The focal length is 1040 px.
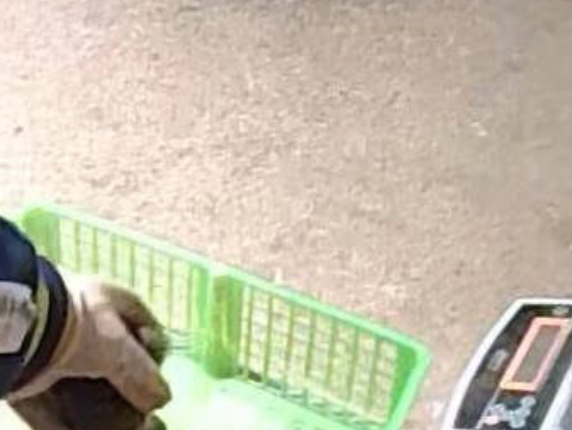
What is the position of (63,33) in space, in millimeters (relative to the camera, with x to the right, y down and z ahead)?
(-296, -243, 1391)

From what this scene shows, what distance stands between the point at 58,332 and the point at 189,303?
0.295 m

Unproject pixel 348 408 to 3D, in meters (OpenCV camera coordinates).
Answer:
(0.047, 0.142, 0.773)

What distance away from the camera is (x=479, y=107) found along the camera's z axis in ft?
4.249

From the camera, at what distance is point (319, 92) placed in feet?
4.302

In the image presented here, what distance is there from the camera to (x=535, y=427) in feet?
2.712

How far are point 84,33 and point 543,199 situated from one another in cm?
64.9

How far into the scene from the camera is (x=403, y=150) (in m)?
1.220

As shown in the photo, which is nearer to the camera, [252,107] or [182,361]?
[182,361]

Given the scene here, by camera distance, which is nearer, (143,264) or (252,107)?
(143,264)

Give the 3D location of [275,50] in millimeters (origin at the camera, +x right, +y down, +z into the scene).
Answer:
(-14, -225, 1407)

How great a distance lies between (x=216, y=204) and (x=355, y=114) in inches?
9.93

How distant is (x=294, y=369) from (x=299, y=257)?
30.2 centimetres

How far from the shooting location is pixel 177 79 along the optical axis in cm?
133.5

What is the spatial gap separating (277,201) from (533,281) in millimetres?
289

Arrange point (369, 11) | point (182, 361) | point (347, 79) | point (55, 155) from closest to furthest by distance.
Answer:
point (182, 361), point (55, 155), point (347, 79), point (369, 11)

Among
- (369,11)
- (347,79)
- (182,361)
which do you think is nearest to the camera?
(182,361)

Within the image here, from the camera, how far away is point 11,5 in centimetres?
143.5

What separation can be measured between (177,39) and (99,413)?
0.900m

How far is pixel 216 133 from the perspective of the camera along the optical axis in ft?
4.089

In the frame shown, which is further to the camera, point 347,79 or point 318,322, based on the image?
point 347,79

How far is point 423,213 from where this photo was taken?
1122 mm

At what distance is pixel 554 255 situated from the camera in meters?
1.088
